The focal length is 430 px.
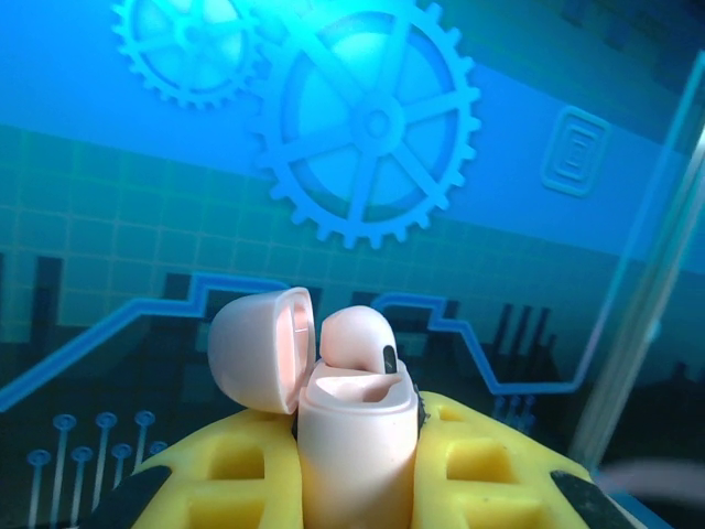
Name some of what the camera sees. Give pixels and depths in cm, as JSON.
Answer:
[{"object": "pale pink charging case", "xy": [355, 435], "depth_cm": 6.3}]

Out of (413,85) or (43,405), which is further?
(413,85)

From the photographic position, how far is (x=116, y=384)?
0.440 metres

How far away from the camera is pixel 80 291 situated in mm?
403

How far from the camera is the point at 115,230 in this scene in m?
0.402

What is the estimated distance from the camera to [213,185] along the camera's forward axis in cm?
42.9

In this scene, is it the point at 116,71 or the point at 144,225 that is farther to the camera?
the point at 144,225

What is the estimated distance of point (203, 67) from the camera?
39.5cm

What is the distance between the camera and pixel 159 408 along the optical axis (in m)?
0.466

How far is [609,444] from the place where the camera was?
817mm

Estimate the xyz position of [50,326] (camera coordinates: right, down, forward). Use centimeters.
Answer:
(-28.5, 5.9, 40.0)

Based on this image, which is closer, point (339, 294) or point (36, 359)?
point (36, 359)

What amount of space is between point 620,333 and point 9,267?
91.9 cm

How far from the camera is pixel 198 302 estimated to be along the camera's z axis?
455 millimetres

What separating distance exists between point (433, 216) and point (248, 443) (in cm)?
50.5

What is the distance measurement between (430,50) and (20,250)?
460 mm

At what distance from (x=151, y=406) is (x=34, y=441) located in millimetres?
108

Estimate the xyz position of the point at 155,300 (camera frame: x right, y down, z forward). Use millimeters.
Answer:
(-200, 37, 435)
